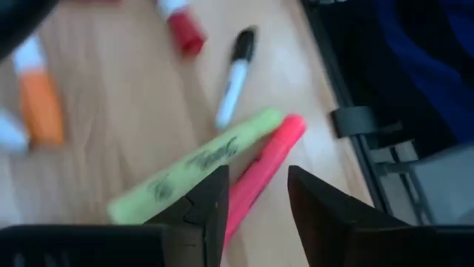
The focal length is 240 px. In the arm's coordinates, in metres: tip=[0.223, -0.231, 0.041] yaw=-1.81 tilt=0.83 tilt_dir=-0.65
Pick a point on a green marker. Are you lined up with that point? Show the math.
Green marker: pixel (153, 195)
Going straight down, the gripper lands at: (233, 189)
Gap right in the image ≈ -0.043 m
Gap up in the image ≈ -0.006 m
Image right, in the arm's axes = (cos(yaw), sin(yaw)) = (cos(-1.81), sin(-1.81)) = (-0.237, -0.972)
Image up, in the arm's axes = (-sin(yaw), cos(yaw)) = (0.972, -0.237)
Move = gap right × image right + gap up × image up = -0.043 × (-0.237, -0.972) + (-0.006) × (0.972, -0.237) = (0.004, 0.043) m
New position = tip + move = (0.223, -0.231) + (0.004, 0.043) = (0.227, -0.188) m
Distance to move = √(0.004² + 0.043²) = 0.043 m
Lined up (within 0.02 m)? 0.043 ≥ 0.02, so no
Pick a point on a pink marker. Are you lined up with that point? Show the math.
Pink marker: pixel (246, 190)
Going straight down, the gripper lands at: (233, 189)
Gap right in the image ≈ 0.008 m
Gap up in the image ≈ 0.001 m
Image right, in the arm's axes = (cos(yaw), sin(yaw)) = (cos(-1.81), sin(-1.81)) = (-0.237, -0.972)
Image up, in the arm's axes = (-sin(yaw), cos(yaw)) = (0.972, -0.237)
Move = gap right × image right + gap up × image up = 0.008 × (-0.237, -0.972) + 0.001 × (0.972, -0.237) = (-0.001, -0.008) m
New position = tip + move = (0.223, -0.231) + (-0.001, -0.008) = (0.222, -0.239) m
Distance to move = √((-0.001)² + (-0.008)²) = 0.008 m
Lined up (within 0.02 m)? 0.008 < 0.02, so yes
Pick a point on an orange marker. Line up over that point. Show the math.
Orange marker: pixel (40, 106)
Going straight down, the gripper lands at: (233, 189)
Gap right in the image ≈ -0.098 m
Gap up in the image ≈ 0.032 m
Image right, in the arm's axes = (cos(yaw), sin(yaw)) = (cos(-1.81), sin(-1.81)) = (-0.237, -0.972)
Image up, in the arm's axes = (-sin(yaw), cos(yaw)) = (0.972, -0.237)
Move = gap right × image right + gap up × image up = -0.098 × (-0.237, -0.972) + 0.032 × (0.972, -0.237) = (0.054, 0.088) m
New position = tip + move = (0.223, -0.231) + (0.054, 0.088) = (0.277, -0.143) m
Distance to move = √(0.054² + 0.088²) = 0.103 m
Lined up before moving (within 0.02 m)? 0.103 ≥ 0.02, so no
